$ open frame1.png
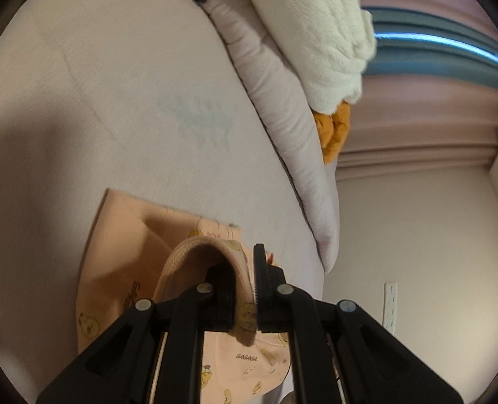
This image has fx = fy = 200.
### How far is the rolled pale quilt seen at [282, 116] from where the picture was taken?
About 11.5 in from the camera.

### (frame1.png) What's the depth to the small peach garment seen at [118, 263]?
Depth: 3.7 in.

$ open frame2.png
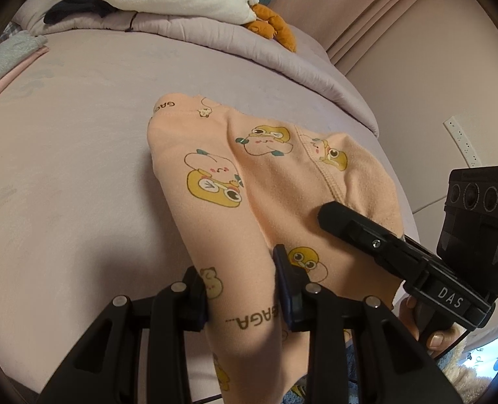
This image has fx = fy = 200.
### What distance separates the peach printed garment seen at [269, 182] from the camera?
Roughly 5.4 in.

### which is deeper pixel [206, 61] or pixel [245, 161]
Looks like pixel [206, 61].

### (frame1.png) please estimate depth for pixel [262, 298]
It's about 3.0 in away.

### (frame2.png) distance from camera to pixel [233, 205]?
I'd say 4.1 in.

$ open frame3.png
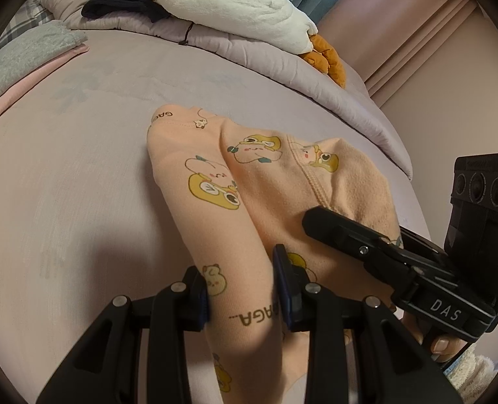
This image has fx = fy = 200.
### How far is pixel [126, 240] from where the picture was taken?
Around 4.9 in.

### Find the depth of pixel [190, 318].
About 2.6 in.

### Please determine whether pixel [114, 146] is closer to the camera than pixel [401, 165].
yes

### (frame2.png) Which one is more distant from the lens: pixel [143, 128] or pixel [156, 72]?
pixel [156, 72]

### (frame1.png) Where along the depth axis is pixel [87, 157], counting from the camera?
Around 3.2 in.

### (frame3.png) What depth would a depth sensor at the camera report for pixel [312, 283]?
Close to 3.2 in.

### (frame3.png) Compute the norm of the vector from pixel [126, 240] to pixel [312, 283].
I get 4.8 in.

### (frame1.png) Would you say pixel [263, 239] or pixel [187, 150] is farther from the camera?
Pixel [263, 239] is more distant.

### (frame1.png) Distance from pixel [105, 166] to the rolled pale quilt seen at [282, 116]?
Around 10.4 in.

